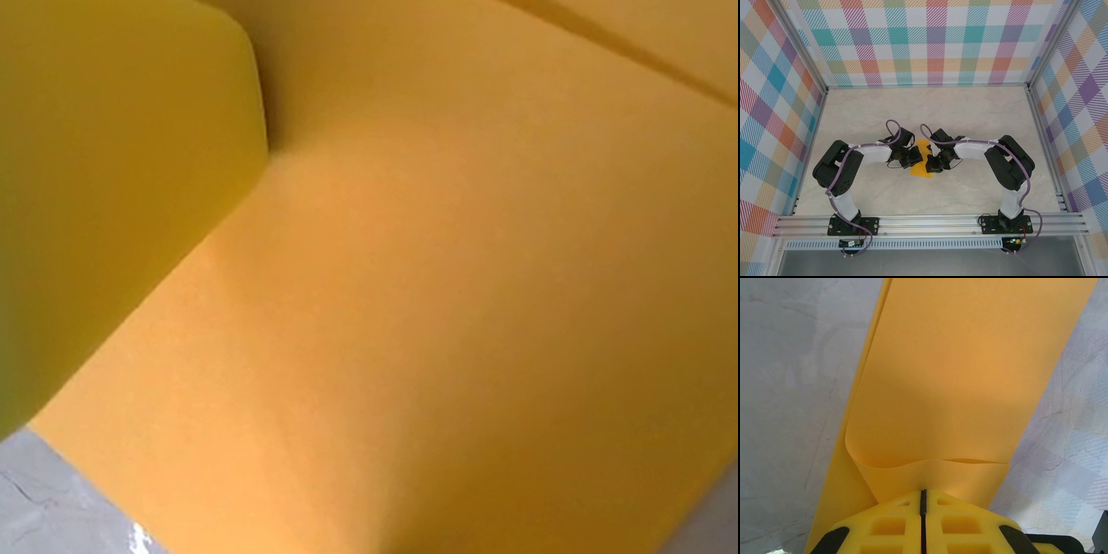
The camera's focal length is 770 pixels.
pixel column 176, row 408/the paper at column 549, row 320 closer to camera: paper at column 549, row 320
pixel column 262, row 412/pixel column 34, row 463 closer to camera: pixel column 262, row 412
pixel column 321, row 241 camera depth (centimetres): 7.9
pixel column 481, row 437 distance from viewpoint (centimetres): 7.5
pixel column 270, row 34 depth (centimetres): 7.5
